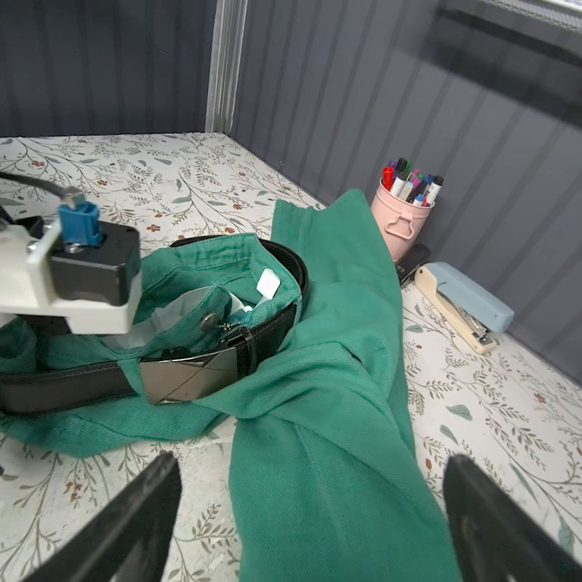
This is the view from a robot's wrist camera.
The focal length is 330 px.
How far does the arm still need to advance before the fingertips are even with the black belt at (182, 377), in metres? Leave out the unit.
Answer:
0.126
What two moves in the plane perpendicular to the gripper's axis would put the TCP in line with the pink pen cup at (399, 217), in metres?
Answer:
right 0.121, down 0.044
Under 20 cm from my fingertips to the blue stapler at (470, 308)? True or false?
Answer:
false
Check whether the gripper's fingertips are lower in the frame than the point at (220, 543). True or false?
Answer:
false
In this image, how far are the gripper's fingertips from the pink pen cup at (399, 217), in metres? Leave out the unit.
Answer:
0.437
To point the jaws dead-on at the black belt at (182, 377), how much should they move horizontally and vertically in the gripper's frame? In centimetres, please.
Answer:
left 10.1, down 7.8
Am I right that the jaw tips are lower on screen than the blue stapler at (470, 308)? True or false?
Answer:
true
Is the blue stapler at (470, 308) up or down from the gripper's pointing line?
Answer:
down
